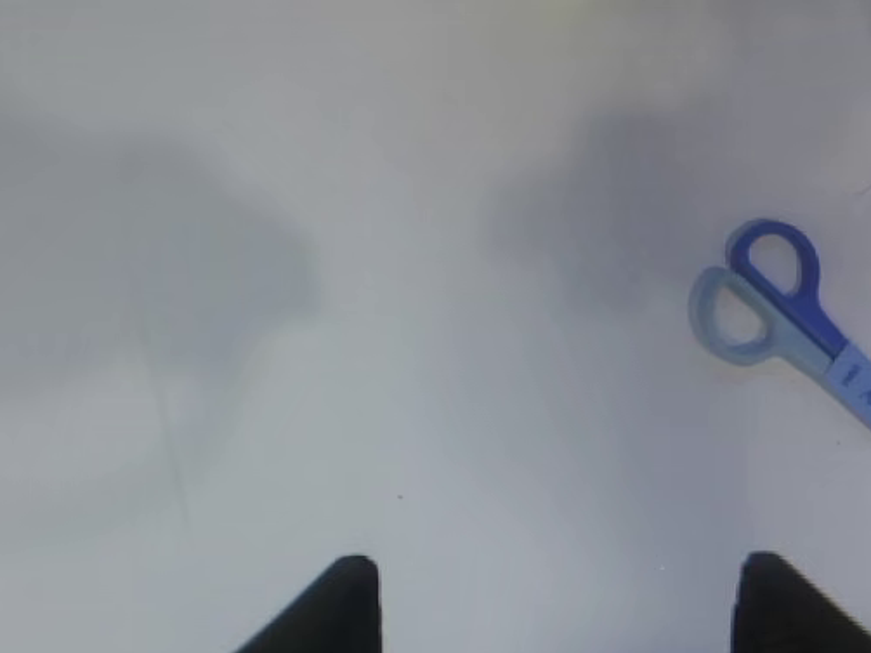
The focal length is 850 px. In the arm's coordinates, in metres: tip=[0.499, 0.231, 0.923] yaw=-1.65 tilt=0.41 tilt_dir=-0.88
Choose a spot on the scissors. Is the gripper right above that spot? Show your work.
Scissors: pixel (798, 330)
Going straight down, the gripper lands at: (407, 450)
Offset right in the picture ≈ 0.136 m
Offset up in the picture ≈ 0.037 m
Picture right, in the arm's axes = (cos(yaw), sin(yaw)) = (cos(-1.65), sin(-1.65)) = (-0.079, -0.997)
Picture up, in the arm's axes = (-sin(yaw), cos(yaw)) = (0.997, -0.079)
Move = offset right · picture right + offset up · picture up = 0.136 · (-0.079, -0.997) + 0.037 · (0.997, -0.079) = (0.026, -0.139) m
Target = tip + move = (0.499, 0.231) + (0.026, -0.139) = (0.525, 0.092) m
Length of the move = √(0.026² + (-0.139)²) = 0.141 m
Lined up (within 0.02 m)? 0.141 ≥ 0.02, so no
